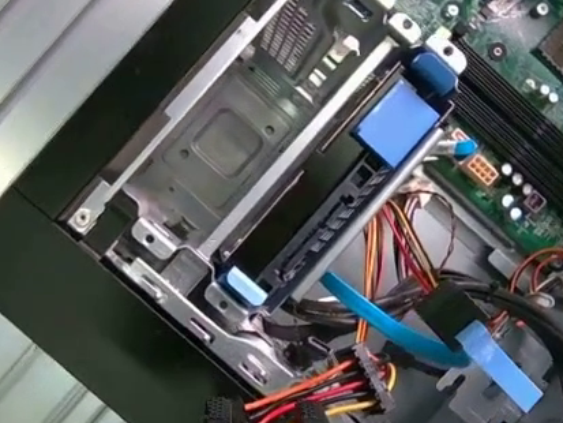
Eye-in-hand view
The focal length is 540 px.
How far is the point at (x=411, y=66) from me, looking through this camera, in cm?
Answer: approx. 21 centimeters
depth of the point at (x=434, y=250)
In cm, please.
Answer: approx. 36 centimeters
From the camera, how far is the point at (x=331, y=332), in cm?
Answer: approx. 29 centimeters
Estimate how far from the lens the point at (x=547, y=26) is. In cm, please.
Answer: approx. 36 centimeters
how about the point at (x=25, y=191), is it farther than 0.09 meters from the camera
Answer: yes
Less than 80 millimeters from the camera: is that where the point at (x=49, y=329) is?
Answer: no
